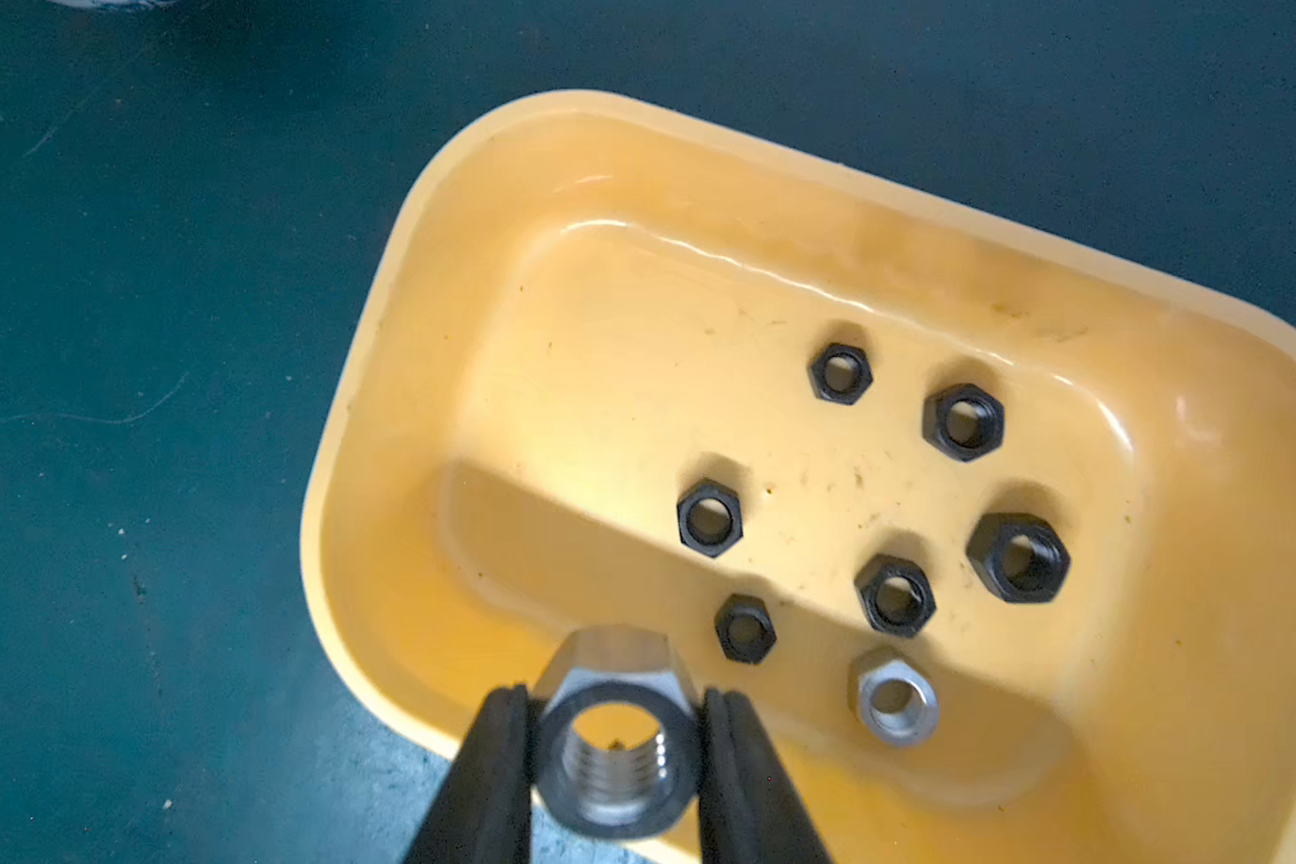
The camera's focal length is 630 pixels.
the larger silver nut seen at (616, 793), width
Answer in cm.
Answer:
The larger silver nut seen at (616, 793): about 2.2 centimetres.
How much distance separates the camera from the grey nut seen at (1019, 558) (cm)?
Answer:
It's roughly 20.8 centimetres from the lens.
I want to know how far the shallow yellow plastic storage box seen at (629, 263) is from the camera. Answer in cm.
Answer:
The depth is 22.9 centimetres.
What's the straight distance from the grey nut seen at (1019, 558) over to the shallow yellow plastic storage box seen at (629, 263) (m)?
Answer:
About 0.159 metres.
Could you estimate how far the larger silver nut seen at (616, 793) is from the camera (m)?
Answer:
Somewhere near 0.088 metres.
